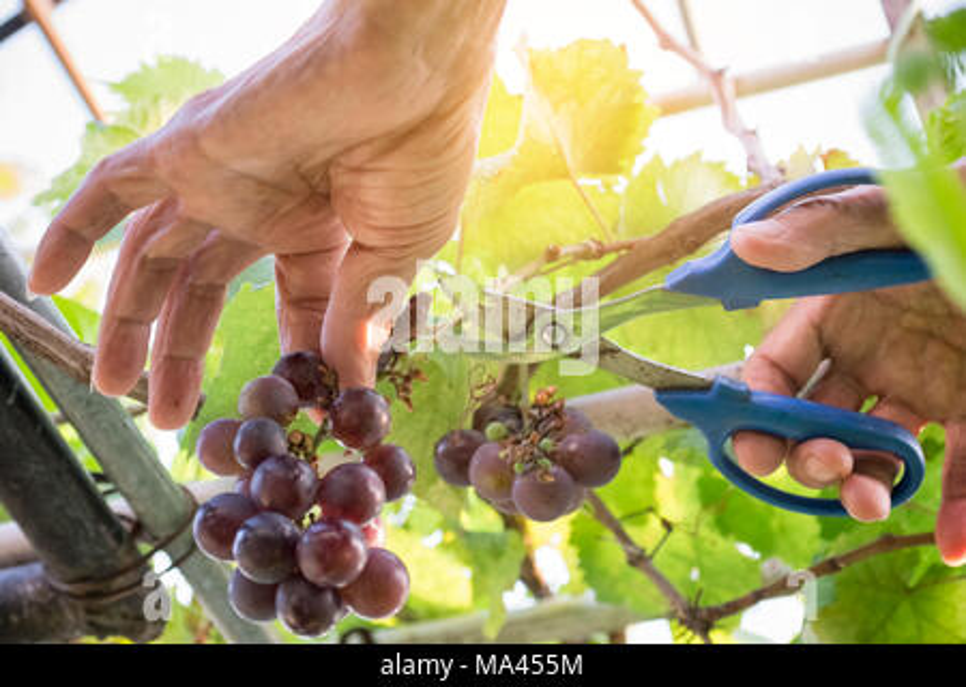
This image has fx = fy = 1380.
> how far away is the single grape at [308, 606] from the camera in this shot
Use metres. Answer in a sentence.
The camera sees the single grape at [308, 606] at a depth of 0.465 m.
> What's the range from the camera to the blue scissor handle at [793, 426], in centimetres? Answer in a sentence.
Looking through the camera, the blue scissor handle at [793, 426] is about 53.6 cm away.
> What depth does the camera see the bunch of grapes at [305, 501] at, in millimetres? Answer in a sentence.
The range from the camera to the bunch of grapes at [305, 501] is 471 mm.
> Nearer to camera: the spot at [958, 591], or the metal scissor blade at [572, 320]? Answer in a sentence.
Between the metal scissor blade at [572, 320] and the spot at [958, 591], the nearer to the camera turns out to be the metal scissor blade at [572, 320].
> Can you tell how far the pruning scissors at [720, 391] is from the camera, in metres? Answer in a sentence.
Measured from the camera, the pruning scissors at [720, 391] is 0.532 m away.
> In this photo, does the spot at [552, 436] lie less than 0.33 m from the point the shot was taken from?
No
